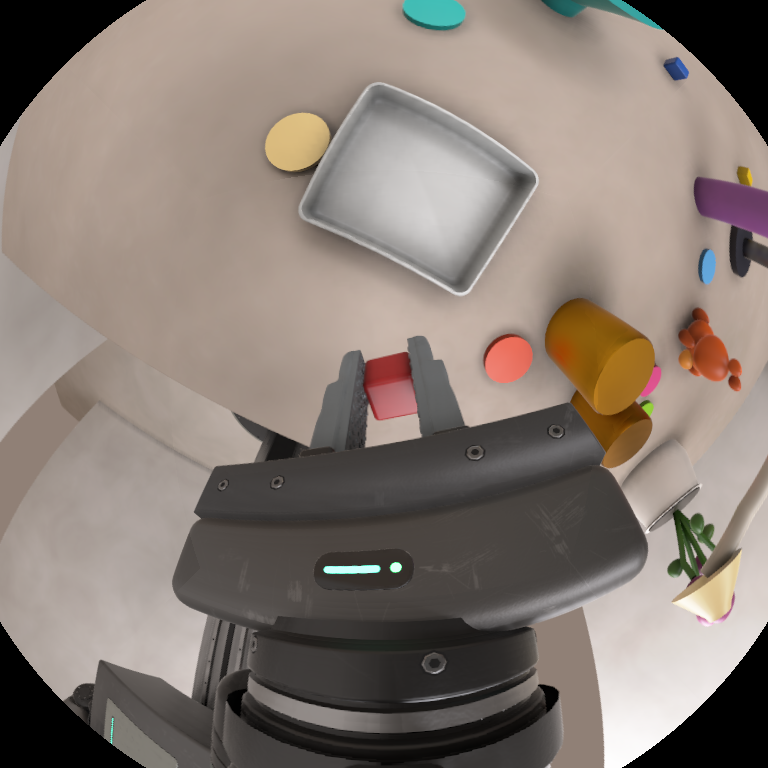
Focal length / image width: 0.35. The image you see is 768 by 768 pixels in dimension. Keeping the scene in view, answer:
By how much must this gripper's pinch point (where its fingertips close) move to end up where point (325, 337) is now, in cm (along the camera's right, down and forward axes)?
(-5.6, -2.9, 9.3)

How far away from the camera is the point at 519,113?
122mm

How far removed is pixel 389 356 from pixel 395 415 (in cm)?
3.2

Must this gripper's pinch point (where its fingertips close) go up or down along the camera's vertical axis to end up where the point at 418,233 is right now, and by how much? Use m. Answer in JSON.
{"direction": "up", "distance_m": 0.103}

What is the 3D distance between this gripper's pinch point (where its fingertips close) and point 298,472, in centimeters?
9.6

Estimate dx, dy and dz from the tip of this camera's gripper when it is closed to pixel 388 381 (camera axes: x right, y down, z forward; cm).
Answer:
(0.0, 1.3, -2.2)

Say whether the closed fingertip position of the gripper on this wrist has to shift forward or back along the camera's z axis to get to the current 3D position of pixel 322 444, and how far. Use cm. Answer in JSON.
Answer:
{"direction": "back", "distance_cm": 6.0}

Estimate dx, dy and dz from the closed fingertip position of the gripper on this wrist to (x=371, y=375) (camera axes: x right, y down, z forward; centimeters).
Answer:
(-0.8, 1.0, -1.6)

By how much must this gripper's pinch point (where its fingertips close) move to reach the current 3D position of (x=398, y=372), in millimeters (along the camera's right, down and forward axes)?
(5, 9, -21)

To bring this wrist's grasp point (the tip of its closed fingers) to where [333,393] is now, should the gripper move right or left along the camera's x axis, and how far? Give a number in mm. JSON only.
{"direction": "left", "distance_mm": 24}

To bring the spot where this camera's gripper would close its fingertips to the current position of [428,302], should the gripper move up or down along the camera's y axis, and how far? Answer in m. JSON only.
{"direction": "up", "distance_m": 0.056}

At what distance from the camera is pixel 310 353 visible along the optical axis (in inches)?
10.01

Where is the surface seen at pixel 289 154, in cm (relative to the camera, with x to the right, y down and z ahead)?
(-7.2, -17.4, 14.6)

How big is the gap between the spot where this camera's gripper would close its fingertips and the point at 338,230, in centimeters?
9.9

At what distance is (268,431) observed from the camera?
2.999 ft

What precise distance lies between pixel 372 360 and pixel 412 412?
36mm

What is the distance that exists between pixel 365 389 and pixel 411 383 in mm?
23

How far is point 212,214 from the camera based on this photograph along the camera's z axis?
17.4 cm

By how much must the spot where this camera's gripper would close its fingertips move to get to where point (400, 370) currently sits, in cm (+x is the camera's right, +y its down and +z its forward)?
(0.6, 0.8, -2.0)

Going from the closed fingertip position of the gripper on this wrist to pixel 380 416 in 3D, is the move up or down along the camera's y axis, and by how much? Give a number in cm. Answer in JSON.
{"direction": "down", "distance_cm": 3.1}
